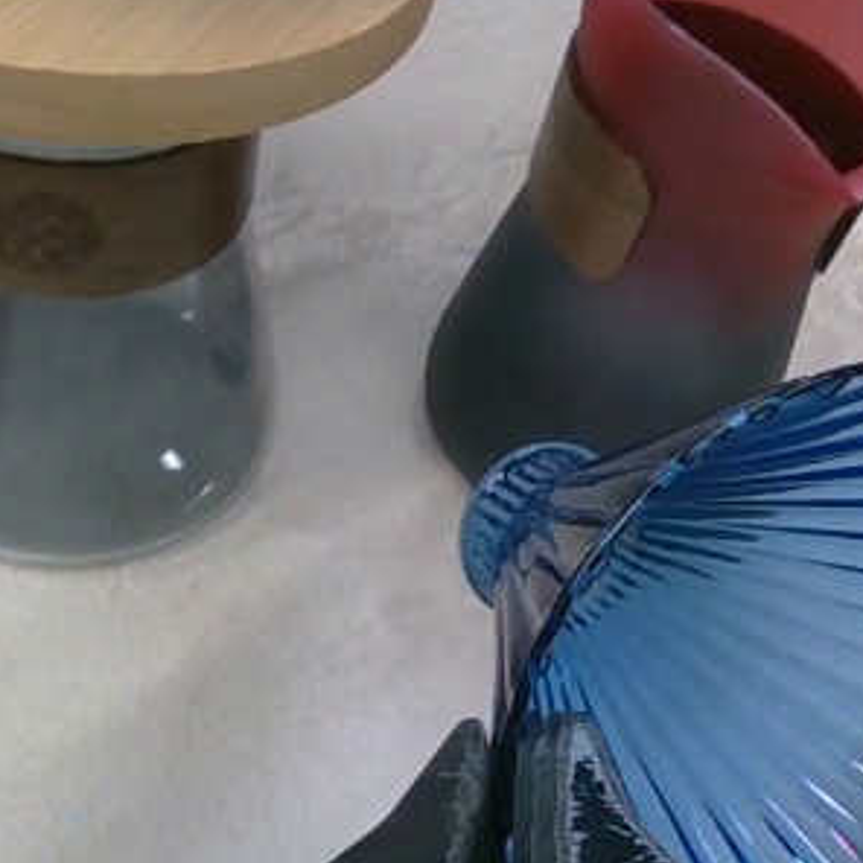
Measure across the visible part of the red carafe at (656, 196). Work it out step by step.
Actual size ≈ 6.3 cm
Edge pixels: (537, 148), (823, 265)
Size in the image = √((823 − 537)² + (265 − 148)²) = 309 px
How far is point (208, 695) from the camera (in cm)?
26.1
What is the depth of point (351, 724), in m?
0.267
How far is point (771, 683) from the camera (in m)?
0.181
